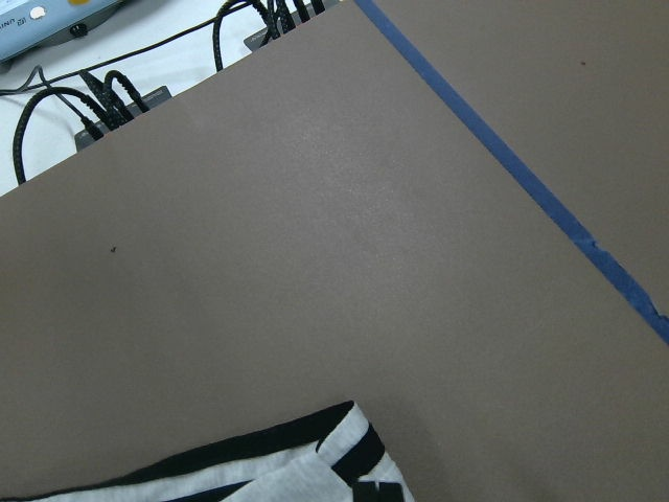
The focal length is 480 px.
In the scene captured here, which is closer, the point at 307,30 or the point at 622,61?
the point at 622,61

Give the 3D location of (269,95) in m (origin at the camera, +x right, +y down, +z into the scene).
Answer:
(-0.043, -0.099, 0.311)

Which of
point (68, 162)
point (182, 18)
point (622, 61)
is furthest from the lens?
point (182, 18)

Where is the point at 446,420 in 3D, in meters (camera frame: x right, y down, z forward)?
(0.051, 0.079, 0.222)

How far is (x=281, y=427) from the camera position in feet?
0.75

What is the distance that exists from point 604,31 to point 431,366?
0.23 metres

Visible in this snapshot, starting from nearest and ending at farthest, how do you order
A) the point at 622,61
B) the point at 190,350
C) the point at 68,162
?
the point at 190,350 → the point at 622,61 → the point at 68,162

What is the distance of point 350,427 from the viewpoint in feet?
0.68

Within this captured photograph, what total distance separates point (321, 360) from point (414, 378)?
0.05 m

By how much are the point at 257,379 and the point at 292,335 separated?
0.090ft

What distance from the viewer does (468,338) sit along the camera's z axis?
23.6 centimetres

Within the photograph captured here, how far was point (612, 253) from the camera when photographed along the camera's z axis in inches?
9.55

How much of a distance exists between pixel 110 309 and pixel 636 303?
271mm

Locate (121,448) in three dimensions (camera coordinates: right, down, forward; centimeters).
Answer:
(-10.5, 9.7, 23.6)

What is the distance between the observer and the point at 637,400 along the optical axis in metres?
0.21

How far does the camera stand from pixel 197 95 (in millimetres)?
319

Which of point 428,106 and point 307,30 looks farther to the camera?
point 307,30

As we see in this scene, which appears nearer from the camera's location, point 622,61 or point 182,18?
point 622,61

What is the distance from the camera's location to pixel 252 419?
234 millimetres

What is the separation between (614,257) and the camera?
242 mm

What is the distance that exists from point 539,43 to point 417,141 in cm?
10.3

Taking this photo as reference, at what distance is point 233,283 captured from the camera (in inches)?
10.37

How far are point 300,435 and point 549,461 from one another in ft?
0.36
